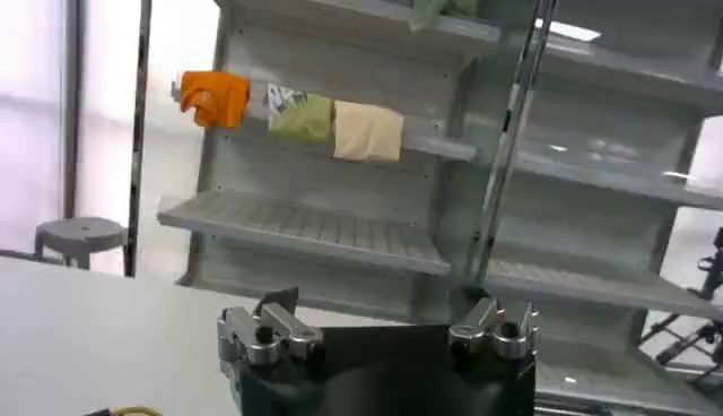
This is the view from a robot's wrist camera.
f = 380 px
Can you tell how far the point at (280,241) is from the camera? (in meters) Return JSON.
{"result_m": 1.12}

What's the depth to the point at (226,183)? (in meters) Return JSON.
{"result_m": 1.46}

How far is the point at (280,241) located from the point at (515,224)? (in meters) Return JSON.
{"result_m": 0.93}

